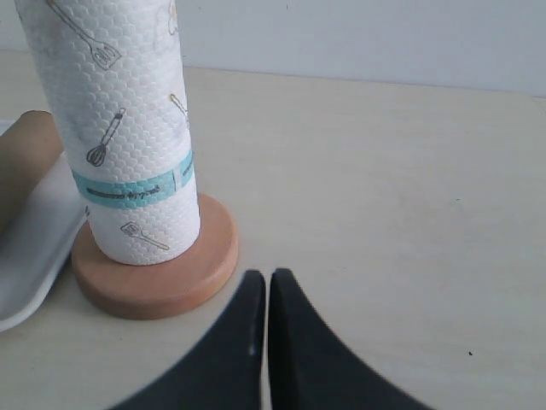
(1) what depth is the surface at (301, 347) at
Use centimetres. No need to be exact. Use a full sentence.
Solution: From the viewpoint of this photo, the surface at (301, 347) is 8 cm away.
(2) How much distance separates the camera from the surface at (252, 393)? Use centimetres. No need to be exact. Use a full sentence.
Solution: The z-distance from the camera to the surface at (252, 393) is 6 cm.
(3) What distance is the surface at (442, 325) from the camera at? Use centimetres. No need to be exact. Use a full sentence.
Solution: Along the camera's viewing axis, the surface at (442, 325) is 31 cm out.
